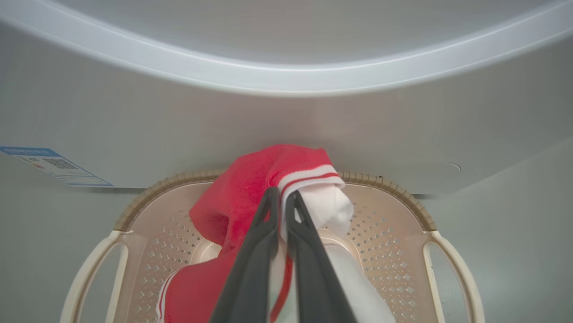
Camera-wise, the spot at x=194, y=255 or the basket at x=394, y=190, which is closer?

The basket at x=394, y=190.

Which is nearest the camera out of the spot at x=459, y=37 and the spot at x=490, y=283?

The spot at x=459, y=37.

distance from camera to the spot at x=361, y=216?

Around 27 cm.

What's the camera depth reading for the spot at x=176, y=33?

Around 12 cm.

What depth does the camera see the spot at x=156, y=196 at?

Around 20 cm.

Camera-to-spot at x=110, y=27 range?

Around 12 cm.

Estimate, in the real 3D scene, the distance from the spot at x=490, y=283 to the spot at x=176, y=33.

Around 45 cm.

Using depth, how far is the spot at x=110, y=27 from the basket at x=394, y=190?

Around 25 cm.

